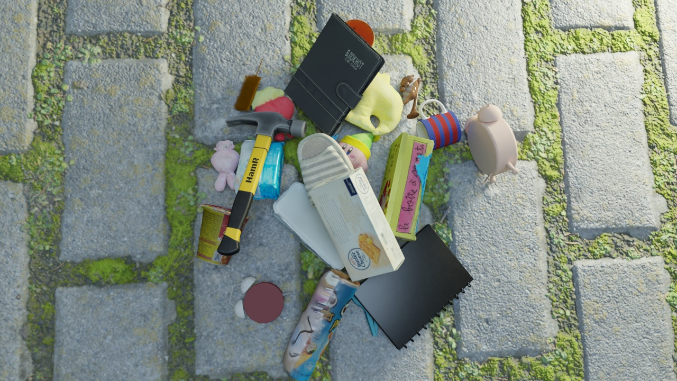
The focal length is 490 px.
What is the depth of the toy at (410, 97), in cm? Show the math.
Edges: (411, 74), (408, 119)
Physical size ≈ 10.2 cm
Size in pixels = sqrt((411 - 408)^2 + (119 - 74)^2) = 45 px
Depth = focal length * physical size / size in pixels = 490 * 10.2 / 45 = 111.1 cm
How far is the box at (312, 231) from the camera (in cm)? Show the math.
Edges: (294, 183), (340, 270)
Physical size ≈ 21.5 cm
Size in pixels = sqrt((340 - 294)^2 + (270 - 183)^2) = 98 px
Depth = focal length * physical size / size in pixels = 490 * 21.5 / 98 = 107.5 cm
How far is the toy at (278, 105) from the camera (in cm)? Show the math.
Edges: (259, 90), (292, 137)
Physical size ≈ 12.9 cm
Size in pixels = sqrt((292 - 259)^2 + (137 - 90)^2) = 57 px
Depth = focal length * physical size / size in pixels = 490 * 12.9 / 57 = 110.9 cm
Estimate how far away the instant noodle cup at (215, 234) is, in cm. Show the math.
Edges: (217, 205), (212, 263)
Physical size ≈ 12.2 cm
Size in pixels = sqrt((217 - 212)^2 + (263 - 205)^2) = 58 px
Depth = focal length * physical size / size in pixels = 490 * 12.2 / 58 = 103.1 cm
